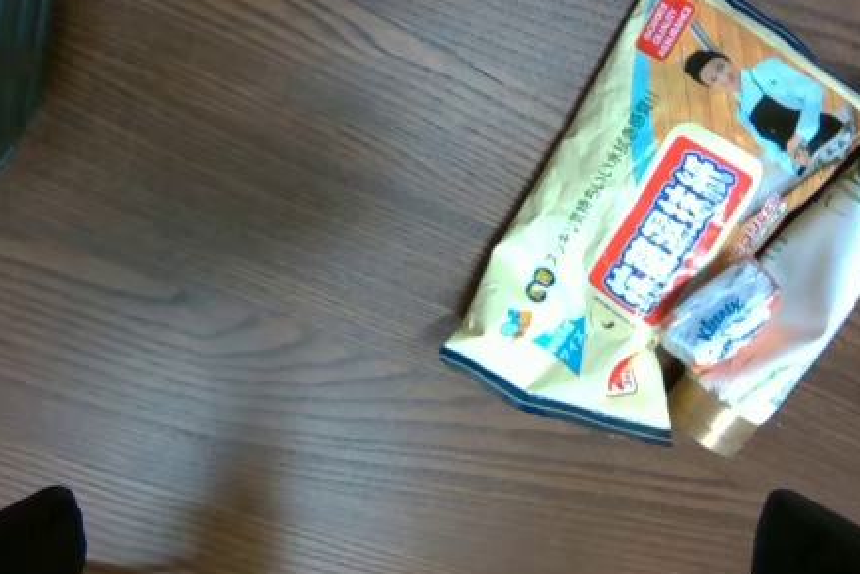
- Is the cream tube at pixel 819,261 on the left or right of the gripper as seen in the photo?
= right
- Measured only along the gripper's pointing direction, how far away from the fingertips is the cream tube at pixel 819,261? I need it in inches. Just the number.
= 9.3
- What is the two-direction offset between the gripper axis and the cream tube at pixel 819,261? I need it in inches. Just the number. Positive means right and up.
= +8.3, -2.3
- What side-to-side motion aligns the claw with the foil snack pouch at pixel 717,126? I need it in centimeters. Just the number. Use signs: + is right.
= +15.4
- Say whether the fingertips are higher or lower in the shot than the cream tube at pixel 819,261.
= lower
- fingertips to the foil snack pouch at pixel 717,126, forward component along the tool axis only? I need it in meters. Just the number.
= 0.256
